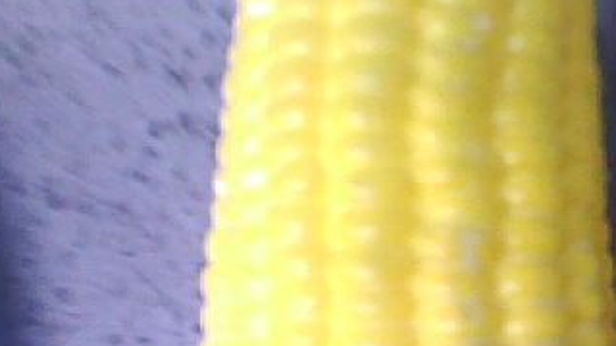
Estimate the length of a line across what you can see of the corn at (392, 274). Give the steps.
Physical span: about 4.7 cm
Edge pixels: (204, 276), (610, 272)
Span in the image = sqrt((610 - 204)^2 + (276 - 272)^2) = 406 px
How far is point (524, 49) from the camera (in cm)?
10.3
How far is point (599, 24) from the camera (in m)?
0.149
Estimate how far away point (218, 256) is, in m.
0.109
